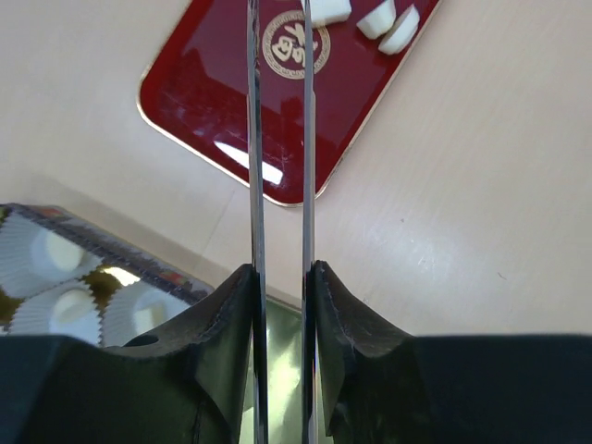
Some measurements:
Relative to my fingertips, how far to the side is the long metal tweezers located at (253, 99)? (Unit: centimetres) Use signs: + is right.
-3.0
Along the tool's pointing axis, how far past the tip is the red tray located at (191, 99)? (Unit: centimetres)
19.2
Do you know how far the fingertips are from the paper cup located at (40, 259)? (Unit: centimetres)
23.3
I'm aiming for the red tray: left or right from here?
left
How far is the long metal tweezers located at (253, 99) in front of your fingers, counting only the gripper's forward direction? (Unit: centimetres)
19.2
